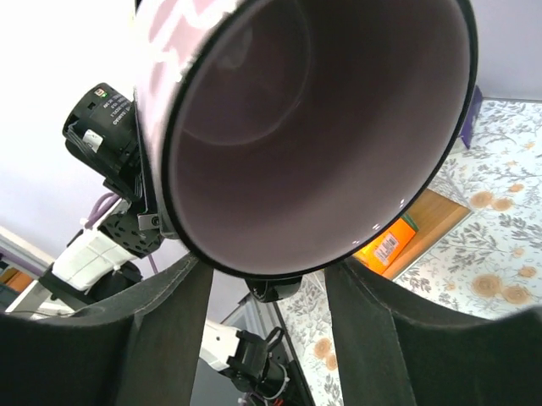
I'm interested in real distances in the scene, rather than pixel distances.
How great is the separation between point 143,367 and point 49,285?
46.1cm

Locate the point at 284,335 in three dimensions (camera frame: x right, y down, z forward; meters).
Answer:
(0.030, 0.281, 0.724)

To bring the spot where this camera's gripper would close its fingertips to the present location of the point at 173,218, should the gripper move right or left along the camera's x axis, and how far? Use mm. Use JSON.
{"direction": "left", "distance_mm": 20}

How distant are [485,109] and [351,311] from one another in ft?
2.811

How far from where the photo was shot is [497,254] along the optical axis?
20.35 inches

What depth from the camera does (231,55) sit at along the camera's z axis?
12.3 cm

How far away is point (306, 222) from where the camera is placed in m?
0.117

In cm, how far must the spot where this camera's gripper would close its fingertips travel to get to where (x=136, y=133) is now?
17.6

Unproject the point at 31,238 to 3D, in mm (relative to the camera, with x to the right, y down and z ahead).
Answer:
(-535, 70, 735)

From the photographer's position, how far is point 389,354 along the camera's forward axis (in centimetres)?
6.7

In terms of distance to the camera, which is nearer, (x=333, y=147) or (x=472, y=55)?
(x=472, y=55)

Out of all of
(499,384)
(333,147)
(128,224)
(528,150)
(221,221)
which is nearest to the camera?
(499,384)

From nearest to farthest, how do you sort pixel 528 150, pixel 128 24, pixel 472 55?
pixel 472 55, pixel 528 150, pixel 128 24

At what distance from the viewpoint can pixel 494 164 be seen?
64.1 cm

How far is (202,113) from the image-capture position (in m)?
0.133

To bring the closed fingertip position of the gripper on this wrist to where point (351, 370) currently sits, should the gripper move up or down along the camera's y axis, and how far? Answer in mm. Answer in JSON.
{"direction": "down", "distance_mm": 31}

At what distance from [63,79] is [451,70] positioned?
0.761 metres

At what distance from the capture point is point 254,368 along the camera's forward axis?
555 millimetres

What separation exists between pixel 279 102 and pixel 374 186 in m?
0.057

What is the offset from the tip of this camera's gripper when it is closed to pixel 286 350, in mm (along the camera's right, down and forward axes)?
(33, 280, 539)

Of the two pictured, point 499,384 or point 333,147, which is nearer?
point 499,384

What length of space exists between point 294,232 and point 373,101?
53mm

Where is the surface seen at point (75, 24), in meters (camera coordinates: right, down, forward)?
(-0.374, -0.349, 0.628)

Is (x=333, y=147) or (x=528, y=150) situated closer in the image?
(x=333, y=147)

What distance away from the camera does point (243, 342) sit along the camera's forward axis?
22.38 inches

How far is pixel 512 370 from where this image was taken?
0.038 m
